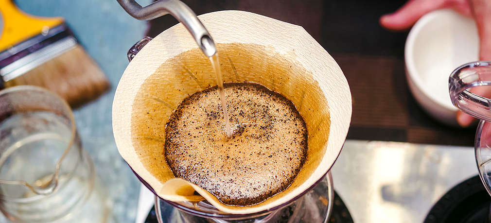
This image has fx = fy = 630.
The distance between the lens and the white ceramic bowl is 45.2 centimeters.
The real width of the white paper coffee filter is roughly 11.2 centimeters.
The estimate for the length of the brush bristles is 7.6 centimeters.
